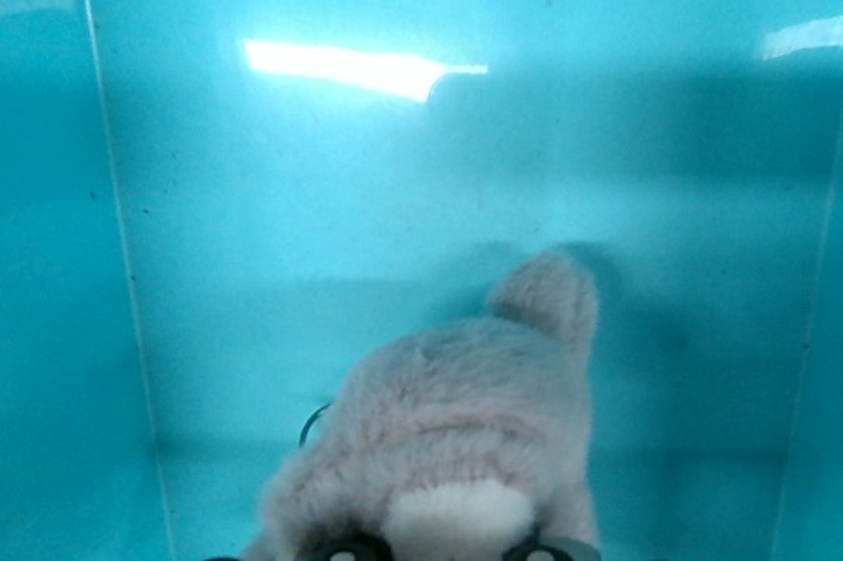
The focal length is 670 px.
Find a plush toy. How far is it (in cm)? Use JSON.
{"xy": [446, 454], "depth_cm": 12.8}
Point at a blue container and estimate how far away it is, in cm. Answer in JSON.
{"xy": [270, 106], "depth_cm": 19.8}
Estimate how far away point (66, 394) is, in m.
0.190
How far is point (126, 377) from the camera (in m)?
0.216
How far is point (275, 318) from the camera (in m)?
0.217
